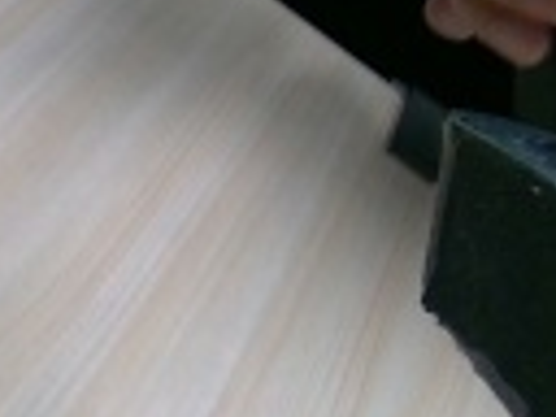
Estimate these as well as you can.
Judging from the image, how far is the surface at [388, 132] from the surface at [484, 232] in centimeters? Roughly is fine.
Approx. 25 cm.
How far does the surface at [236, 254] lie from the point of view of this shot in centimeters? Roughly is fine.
Approx. 27 cm.
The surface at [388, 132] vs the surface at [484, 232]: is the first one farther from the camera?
Yes.
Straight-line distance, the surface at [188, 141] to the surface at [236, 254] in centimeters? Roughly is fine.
Approx. 4 cm.
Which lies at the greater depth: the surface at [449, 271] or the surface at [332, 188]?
The surface at [332, 188].
